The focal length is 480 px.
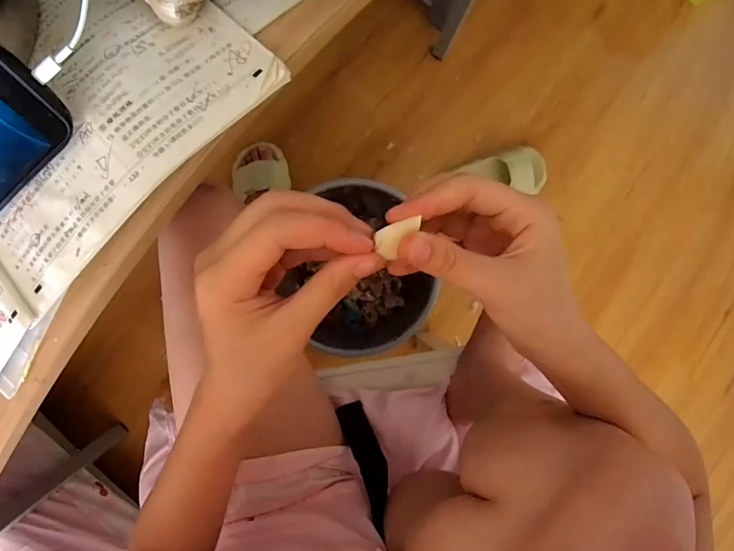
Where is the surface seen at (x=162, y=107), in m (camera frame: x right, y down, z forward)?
(-0.106, -0.091, 0.224)

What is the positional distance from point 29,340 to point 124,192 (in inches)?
4.34

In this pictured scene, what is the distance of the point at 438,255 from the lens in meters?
0.219

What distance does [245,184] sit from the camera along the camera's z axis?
3.104ft

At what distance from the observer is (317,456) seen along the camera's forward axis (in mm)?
478

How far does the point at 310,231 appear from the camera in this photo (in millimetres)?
206

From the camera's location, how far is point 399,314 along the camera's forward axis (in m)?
0.795

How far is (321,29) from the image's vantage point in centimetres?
25.4

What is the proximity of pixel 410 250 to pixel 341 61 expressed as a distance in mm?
940

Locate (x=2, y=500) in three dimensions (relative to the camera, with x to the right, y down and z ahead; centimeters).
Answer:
(-54.0, 33.8, 49.6)

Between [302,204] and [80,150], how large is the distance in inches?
5.08

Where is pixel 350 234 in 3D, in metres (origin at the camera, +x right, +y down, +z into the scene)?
(-0.007, -0.018, 0.210)

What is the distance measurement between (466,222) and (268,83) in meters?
0.132

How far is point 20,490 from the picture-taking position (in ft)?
1.805

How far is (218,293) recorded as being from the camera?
8.17 inches

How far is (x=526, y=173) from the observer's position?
0.958 metres

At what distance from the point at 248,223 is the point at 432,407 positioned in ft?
1.350
